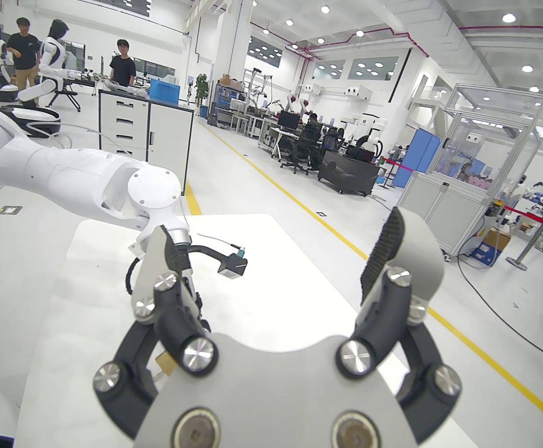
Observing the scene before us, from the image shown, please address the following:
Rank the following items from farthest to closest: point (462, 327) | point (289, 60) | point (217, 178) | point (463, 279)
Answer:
point (289, 60) > point (217, 178) > point (463, 279) > point (462, 327)

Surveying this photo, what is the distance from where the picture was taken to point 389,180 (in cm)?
609.7

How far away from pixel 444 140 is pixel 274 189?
88.21 inches

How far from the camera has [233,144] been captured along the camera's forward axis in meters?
5.488

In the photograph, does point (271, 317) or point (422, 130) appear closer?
point (271, 317)

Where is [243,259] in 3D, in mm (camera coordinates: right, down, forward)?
(-49, 64, 388)

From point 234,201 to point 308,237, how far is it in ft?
3.227

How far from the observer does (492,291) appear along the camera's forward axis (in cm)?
209.0

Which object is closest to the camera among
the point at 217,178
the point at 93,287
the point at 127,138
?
the point at 93,287

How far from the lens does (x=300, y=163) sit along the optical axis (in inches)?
194.76

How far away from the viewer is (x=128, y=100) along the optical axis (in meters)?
1.735

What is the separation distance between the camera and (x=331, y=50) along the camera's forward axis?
640.2 cm

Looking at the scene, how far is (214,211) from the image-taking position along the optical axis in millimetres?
2195

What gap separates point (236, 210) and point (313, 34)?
21.065 feet

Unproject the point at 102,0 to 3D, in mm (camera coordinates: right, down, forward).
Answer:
(-5096, -6723, 5083)

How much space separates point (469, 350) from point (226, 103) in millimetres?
6845

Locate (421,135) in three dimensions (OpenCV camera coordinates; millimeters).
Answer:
(3978, -2349, 5373)

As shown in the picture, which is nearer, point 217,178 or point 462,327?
point 462,327

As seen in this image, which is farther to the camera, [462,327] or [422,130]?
[422,130]

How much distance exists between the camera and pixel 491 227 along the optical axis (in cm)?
246.2

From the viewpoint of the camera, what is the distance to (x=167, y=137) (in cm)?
200.6

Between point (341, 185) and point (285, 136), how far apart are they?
78.75 inches

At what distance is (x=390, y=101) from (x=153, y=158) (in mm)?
7161
